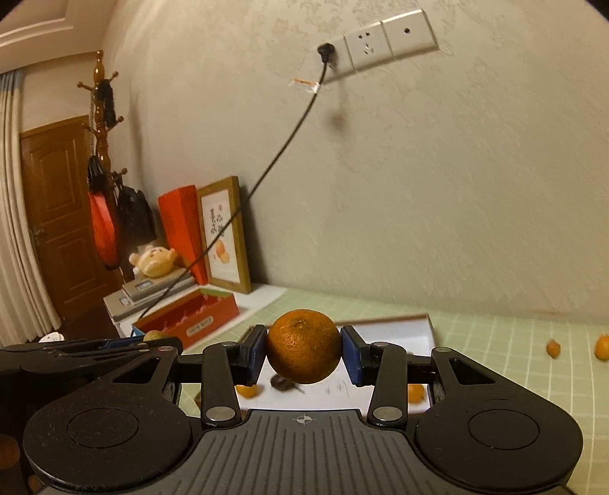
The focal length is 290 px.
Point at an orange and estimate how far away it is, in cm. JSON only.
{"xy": [303, 341], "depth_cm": 12.0}
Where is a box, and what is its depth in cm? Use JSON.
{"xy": [210, 315], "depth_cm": 62.9}
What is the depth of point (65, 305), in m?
2.00
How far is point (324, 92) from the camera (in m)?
0.53
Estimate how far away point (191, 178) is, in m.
0.99
